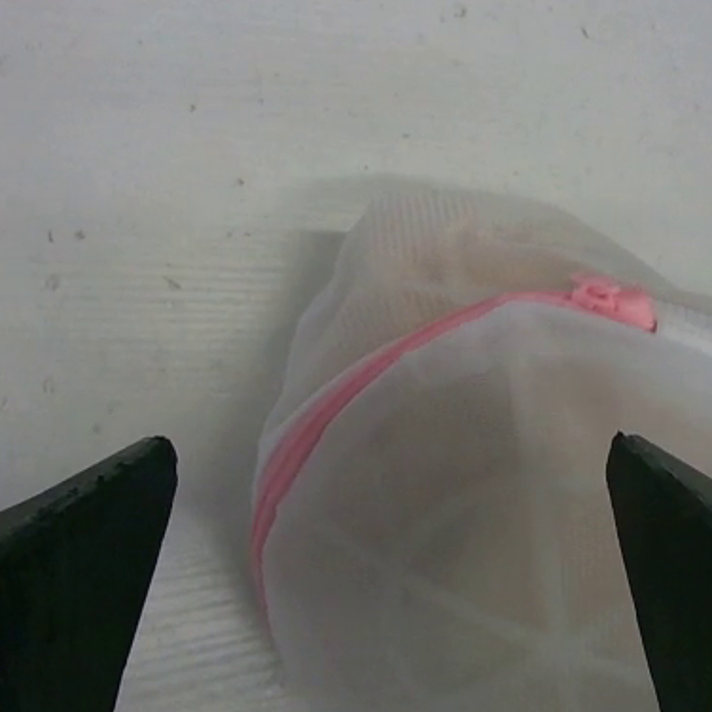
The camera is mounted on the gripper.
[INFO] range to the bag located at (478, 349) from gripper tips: 0.038 m
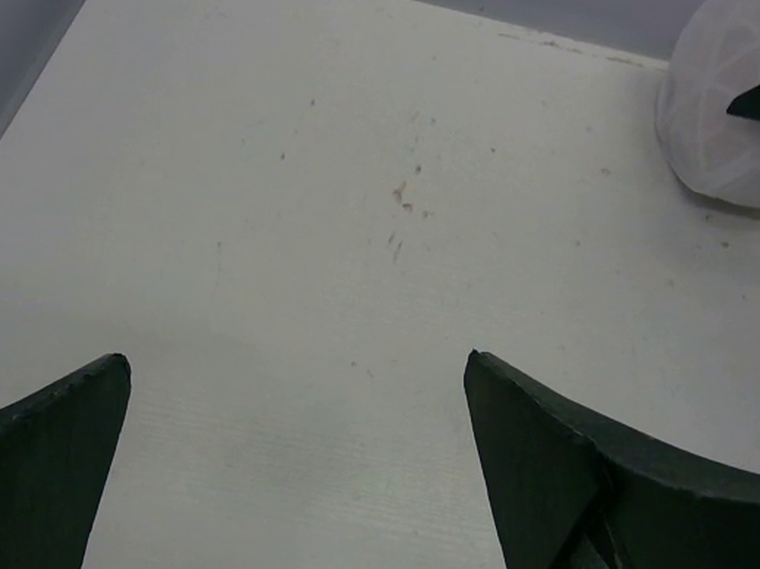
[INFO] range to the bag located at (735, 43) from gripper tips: 0.437 m
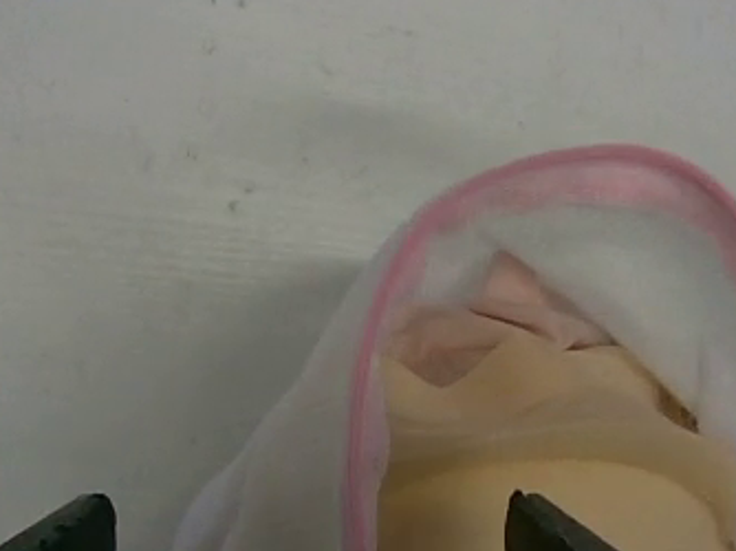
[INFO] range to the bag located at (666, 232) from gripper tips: 0.094 m
